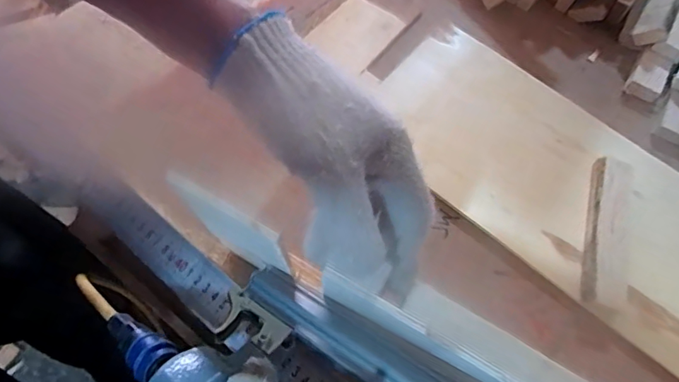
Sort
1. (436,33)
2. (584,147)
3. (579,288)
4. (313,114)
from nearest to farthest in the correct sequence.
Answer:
1. (313,114)
2. (579,288)
3. (584,147)
4. (436,33)

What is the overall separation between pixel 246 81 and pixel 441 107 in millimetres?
339

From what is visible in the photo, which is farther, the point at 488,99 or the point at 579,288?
the point at 488,99

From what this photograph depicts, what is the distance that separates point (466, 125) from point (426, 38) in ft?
0.406

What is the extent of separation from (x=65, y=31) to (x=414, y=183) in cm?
51.6

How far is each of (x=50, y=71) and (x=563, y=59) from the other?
617 millimetres

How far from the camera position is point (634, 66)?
0.587 m

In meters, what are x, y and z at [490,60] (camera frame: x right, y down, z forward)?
(0.176, -0.153, 0.576)

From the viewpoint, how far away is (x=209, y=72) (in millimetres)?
276

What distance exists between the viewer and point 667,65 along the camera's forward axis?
0.579 m

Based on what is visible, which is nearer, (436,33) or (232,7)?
(232,7)

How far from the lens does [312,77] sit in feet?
0.833

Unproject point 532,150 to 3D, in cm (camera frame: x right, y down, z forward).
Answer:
(20.9, -4.4, 53.2)

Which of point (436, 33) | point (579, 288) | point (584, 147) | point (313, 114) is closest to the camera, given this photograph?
point (313, 114)

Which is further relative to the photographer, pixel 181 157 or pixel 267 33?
pixel 181 157

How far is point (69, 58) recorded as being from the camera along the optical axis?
1.920 feet

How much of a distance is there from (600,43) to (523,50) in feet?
0.336

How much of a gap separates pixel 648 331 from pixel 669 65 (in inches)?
12.53

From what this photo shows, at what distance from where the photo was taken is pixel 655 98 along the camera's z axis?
575 mm

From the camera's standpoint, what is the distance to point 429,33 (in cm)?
59.2

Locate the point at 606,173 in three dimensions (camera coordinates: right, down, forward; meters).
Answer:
(0.275, -0.018, 0.506)

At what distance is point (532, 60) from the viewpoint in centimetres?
59.3

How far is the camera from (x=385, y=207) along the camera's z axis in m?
0.282
